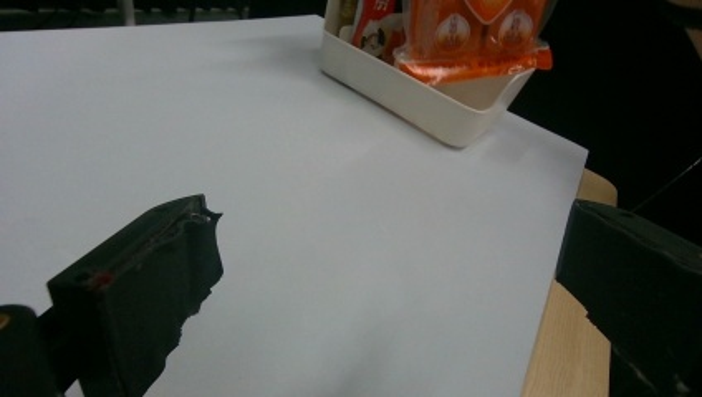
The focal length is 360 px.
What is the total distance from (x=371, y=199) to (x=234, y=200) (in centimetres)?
10.5

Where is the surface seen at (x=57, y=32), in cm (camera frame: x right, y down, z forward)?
(-29.1, -16.5, 35.4)

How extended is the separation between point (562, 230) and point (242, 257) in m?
0.28

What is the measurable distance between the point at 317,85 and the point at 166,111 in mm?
179

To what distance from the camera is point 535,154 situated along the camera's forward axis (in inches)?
17.48

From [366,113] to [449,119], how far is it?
9.0 cm

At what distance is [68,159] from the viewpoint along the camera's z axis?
0.756 feet

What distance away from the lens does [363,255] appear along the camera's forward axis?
0.24 metres

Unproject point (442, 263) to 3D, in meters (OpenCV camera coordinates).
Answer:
(0.064, 0.046, 0.253)

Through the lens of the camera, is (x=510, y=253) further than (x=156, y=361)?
Yes

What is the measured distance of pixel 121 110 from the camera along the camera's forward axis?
286 mm

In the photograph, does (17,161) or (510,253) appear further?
(510,253)

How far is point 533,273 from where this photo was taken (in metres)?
0.27

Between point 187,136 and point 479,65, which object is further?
point 479,65

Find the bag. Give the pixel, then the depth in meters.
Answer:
(467, 37), 0.370 meters

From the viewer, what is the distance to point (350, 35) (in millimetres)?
419

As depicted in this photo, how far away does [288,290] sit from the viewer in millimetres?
202

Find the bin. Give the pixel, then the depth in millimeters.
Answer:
(414,91), 380 millimeters

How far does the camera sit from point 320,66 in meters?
0.47
